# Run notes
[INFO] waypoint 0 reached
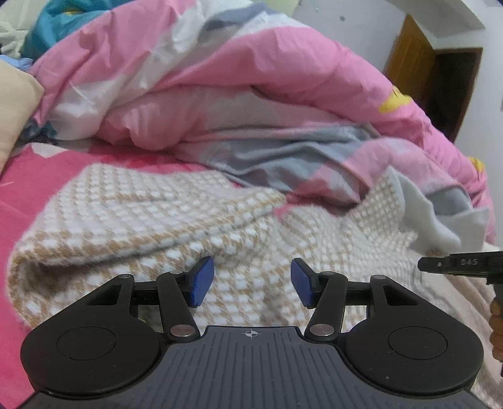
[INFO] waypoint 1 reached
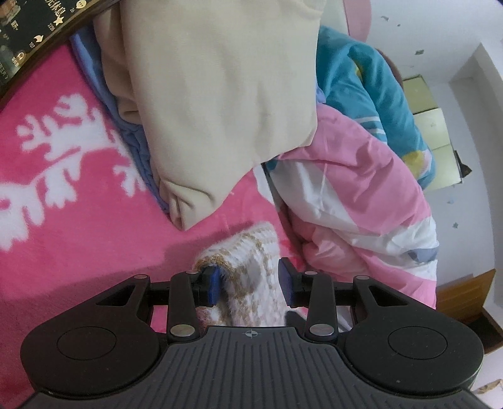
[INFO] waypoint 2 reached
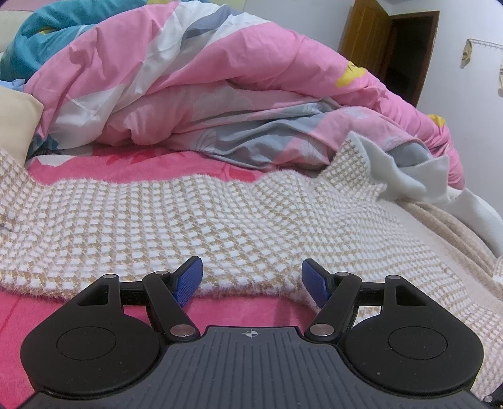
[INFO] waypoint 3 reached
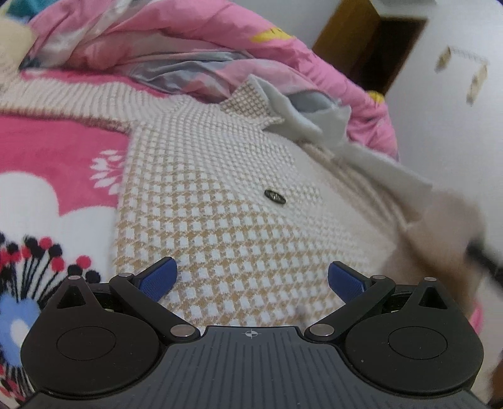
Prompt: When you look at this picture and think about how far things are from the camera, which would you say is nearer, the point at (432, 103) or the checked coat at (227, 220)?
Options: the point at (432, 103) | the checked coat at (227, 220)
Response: the checked coat at (227, 220)

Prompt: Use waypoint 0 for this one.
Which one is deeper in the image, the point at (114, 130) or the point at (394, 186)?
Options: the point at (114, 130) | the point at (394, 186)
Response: the point at (394, 186)

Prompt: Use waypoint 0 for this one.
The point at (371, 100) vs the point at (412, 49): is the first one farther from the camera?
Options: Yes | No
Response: No

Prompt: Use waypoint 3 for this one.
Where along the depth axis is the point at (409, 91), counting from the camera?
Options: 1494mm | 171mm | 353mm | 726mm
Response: 1494mm

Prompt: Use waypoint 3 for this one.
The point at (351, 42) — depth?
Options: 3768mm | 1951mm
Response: 1951mm

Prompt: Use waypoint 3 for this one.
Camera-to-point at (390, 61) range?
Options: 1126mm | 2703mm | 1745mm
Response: 1745mm

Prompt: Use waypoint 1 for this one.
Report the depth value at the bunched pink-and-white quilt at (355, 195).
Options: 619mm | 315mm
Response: 315mm

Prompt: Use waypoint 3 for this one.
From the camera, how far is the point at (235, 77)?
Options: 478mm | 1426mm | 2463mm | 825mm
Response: 478mm

